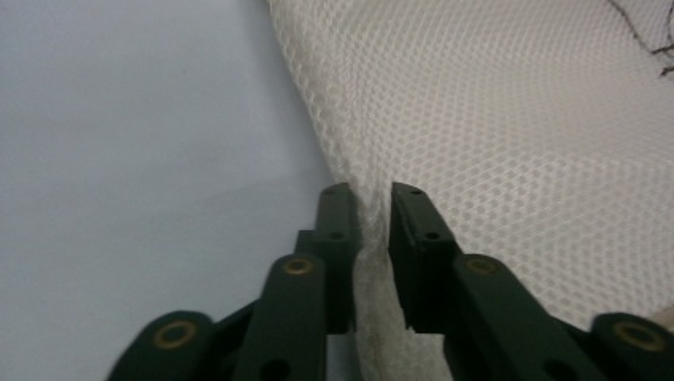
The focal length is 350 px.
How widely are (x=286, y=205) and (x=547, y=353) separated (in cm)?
9.1

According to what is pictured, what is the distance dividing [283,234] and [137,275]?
48mm

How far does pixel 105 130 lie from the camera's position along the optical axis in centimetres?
12.1

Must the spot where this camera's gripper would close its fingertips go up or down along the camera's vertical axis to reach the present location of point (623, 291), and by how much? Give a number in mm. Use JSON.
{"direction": "down", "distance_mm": 27}

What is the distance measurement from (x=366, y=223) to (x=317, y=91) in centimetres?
4.7

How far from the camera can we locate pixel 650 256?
126mm

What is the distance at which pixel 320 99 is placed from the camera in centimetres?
11.2

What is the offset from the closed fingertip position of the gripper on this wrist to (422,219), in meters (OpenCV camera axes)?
(0.010, -0.001, -0.032)

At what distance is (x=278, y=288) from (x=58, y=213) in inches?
3.71

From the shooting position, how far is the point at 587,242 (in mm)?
124

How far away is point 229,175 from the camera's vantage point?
12.4 cm

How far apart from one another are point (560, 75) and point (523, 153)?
0.064 metres

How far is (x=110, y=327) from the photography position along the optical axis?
0.105 m

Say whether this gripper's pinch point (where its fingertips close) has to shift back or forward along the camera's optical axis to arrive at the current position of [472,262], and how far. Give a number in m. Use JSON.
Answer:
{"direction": "back", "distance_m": 0.043}

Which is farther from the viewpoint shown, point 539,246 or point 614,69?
point 614,69

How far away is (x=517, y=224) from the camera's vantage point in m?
0.121

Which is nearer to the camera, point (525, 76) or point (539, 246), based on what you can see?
point (539, 246)

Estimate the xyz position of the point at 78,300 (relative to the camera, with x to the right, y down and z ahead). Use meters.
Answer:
(-0.080, 0.034, 0.106)

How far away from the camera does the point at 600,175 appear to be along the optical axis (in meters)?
0.137

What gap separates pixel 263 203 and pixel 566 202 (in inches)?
4.44

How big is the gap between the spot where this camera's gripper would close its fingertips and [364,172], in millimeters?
16

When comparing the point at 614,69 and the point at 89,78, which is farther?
the point at 614,69

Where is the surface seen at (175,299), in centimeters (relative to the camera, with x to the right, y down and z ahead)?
(-5.2, 3.5, 11.0)

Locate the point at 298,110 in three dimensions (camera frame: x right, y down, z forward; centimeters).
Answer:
(-1.5, -3.2, 13.6)

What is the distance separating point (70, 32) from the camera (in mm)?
129
